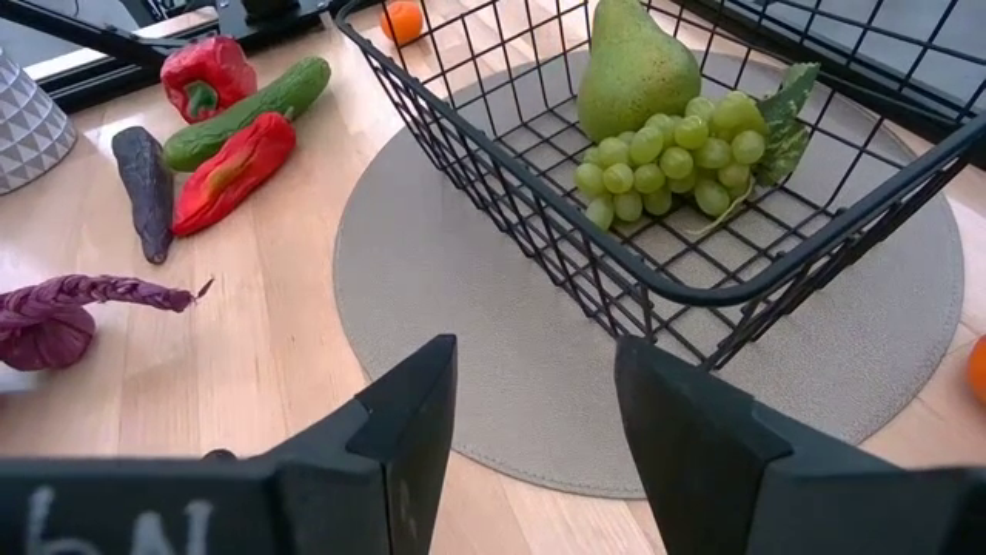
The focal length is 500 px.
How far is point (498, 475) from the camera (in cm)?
22.2
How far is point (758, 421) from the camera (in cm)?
6.7
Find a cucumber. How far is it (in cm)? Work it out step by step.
Pixel: (288, 94)
Endpoints: (167, 165), (330, 70)
Size in the image = sqrt((330 - 167)^2 + (165 - 70)^2) = 189 px
True size: about 16.0 cm
Distance from the camera = focal length * true size / size in the image = 500 * 16.0 / 189 = 42.3 cm
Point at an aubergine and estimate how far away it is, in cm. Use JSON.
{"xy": [139, 153], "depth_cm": 40.2}
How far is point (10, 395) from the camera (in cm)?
29.8
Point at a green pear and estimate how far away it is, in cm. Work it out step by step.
Pixel: (641, 79)
Endpoints: (586, 71), (698, 71)
Size in the image = 698 - 586 = 112 px
True size: about 6.6 cm
Distance from the camera = focal length * true size / size in the image = 500 * 6.6 / 112 = 29.5 cm
